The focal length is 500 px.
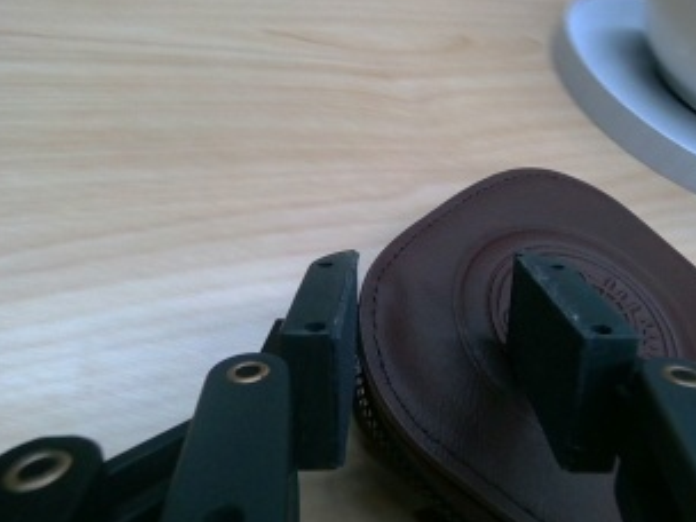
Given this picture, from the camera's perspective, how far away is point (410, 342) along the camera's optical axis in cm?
9.5

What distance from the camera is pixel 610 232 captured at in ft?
0.486

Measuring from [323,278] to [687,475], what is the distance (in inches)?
2.43

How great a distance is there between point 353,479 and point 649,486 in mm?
71

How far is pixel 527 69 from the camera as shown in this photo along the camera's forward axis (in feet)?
0.780

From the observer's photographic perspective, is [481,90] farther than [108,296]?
Yes

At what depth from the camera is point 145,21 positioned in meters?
0.204

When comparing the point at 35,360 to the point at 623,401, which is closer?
the point at 623,401

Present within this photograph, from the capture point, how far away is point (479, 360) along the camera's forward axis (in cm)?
9.4

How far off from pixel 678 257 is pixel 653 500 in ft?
0.375

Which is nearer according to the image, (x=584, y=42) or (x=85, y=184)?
(x=85, y=184)

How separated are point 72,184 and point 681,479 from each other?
0.162m

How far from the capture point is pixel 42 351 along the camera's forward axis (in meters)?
0.123

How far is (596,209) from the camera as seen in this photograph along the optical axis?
0.511 ft

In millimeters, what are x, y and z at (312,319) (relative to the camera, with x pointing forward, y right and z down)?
(77, -5, 9)

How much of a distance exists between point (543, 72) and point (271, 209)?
0.164m

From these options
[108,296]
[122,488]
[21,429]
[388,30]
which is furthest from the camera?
[388,30]

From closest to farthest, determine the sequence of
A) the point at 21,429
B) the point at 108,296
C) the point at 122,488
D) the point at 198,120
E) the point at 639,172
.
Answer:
the point at 122,488
the point at 21,429
the point at 108,296
the point at 198,120
the point at 639,172

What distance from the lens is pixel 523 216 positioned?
0.468ft

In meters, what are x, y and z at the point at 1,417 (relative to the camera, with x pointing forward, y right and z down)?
(0.114, -0.075, 0.034)

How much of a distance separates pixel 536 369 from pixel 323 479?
59 millimetres

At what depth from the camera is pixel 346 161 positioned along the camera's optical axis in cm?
17.8

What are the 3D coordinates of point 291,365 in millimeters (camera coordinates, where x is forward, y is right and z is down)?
(74, -8, 15)
